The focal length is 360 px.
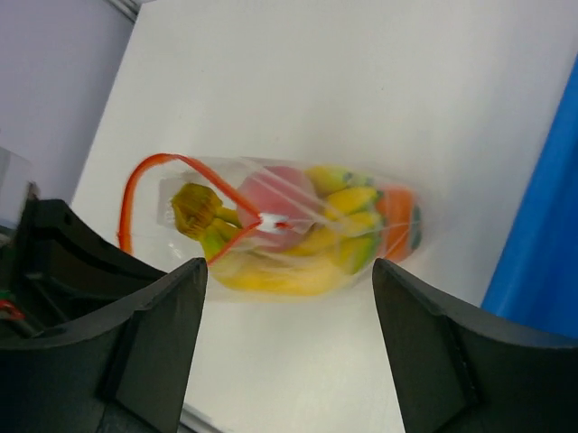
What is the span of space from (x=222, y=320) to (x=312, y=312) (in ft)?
0.45

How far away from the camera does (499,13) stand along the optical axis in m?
0.40

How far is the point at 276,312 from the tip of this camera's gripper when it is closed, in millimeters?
320

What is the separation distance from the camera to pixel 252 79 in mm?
569

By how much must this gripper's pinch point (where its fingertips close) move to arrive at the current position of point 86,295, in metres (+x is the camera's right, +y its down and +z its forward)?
(-0.110, 0.022, 0.041)

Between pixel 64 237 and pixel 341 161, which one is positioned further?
pixel 341 161

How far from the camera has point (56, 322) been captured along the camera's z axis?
0.19m

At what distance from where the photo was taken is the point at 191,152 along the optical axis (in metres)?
0.60

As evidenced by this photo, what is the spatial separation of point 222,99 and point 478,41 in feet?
1.25

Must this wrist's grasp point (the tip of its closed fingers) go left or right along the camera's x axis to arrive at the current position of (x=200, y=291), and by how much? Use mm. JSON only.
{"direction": "left", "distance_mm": 35}

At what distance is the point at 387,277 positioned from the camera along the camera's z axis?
5.05 inches

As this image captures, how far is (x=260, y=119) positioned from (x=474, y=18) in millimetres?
306

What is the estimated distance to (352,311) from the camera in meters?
0.41

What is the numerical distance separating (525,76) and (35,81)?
32.57 inches

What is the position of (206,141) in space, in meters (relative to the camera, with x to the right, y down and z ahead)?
(-0.143, -0.132, 0.587)

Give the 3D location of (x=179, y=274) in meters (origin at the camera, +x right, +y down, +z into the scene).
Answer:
(-0.039, 0.019, 0.123)

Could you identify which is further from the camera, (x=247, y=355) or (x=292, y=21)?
(x=292, y=21)

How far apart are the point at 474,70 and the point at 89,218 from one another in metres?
0.70

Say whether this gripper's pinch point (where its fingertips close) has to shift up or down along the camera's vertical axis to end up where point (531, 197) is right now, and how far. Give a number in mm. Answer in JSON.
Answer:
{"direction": "up", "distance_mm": 35}

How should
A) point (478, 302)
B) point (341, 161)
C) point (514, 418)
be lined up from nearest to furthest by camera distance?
point (514, 418), point (478, 302), point (341, 161)

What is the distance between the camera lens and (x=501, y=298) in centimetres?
23.4

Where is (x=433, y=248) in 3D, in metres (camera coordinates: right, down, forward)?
(0.152, 0.030, 0.379)

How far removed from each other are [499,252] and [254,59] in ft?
1.51

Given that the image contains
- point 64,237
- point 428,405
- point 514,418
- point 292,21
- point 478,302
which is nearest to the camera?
point 514,418

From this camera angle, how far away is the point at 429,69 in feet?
1.41

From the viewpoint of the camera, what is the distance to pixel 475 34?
41.0cm

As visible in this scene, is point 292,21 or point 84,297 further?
point 292,21
